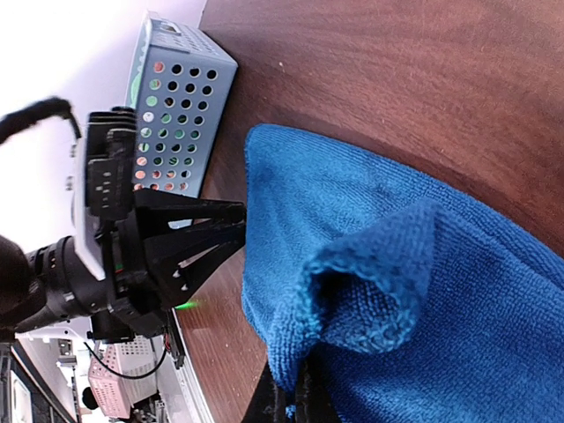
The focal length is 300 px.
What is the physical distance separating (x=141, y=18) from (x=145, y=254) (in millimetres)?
405

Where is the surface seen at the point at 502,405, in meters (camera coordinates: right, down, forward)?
(0.066, 0.060, 0.061)

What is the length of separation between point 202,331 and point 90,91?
0.408 m

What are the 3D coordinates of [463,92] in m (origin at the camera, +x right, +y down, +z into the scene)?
(0.063, -0.042, 0.089)

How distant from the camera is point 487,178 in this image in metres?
0.084

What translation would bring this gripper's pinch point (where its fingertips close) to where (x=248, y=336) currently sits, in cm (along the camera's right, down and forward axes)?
(-3.2, 4.8, 13.5)

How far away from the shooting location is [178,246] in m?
0.170

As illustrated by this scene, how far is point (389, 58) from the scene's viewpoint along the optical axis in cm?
11.5

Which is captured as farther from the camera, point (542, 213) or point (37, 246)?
point (37, 246)

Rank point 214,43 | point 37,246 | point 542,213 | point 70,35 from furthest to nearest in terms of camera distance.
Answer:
1. point 37,246
2. point 70,35
3. point 214,43
4. point 542,213

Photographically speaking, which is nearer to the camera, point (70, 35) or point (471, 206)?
point (471, 206)

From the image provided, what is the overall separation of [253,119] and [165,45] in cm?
9.3

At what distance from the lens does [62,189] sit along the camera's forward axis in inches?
18.12

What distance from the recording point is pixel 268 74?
0.657 ft

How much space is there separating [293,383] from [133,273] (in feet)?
0.398

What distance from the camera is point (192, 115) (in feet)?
0.811

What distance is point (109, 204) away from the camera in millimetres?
127

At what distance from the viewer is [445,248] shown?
0.276 ft

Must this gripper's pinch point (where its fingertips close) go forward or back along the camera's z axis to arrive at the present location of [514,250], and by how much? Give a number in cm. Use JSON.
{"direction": "back", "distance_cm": 2.1}

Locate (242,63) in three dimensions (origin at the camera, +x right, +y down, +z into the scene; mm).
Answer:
(-38, -127, 236)

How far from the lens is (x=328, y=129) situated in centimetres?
15.0

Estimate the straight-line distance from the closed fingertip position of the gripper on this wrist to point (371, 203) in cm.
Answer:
7.1

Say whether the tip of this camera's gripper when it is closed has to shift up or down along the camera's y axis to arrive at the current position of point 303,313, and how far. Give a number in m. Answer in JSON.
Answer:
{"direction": "up", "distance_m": 0.025}

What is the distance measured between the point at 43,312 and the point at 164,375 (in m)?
0.596

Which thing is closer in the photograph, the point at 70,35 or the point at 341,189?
the point at 341,189

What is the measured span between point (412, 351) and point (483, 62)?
0.337 feet

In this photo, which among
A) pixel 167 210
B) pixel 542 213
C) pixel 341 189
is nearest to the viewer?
pixel 542 213
